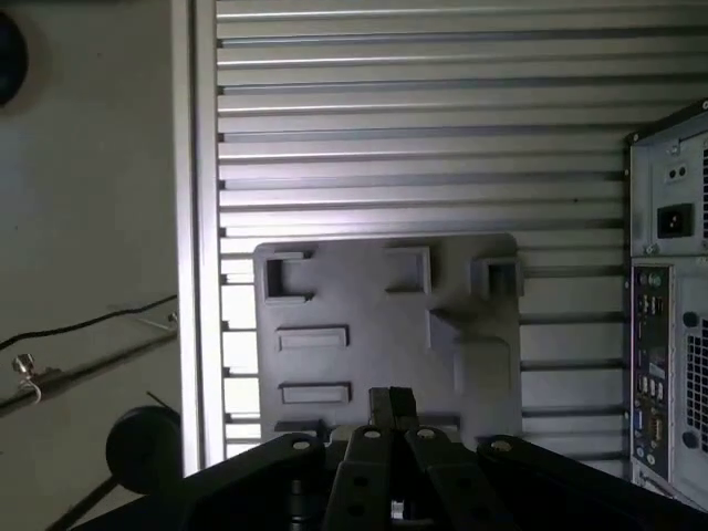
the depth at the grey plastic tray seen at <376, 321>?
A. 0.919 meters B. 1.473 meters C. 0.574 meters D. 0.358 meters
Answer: D
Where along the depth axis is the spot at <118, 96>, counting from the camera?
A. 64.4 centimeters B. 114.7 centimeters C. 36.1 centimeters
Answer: B
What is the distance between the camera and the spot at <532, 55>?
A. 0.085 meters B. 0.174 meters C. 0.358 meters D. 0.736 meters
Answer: C
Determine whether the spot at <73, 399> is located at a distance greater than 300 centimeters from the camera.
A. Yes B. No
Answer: B
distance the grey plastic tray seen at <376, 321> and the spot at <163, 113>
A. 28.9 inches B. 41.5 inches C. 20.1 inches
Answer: B
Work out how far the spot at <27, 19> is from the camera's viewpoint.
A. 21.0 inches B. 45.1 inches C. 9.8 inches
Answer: B
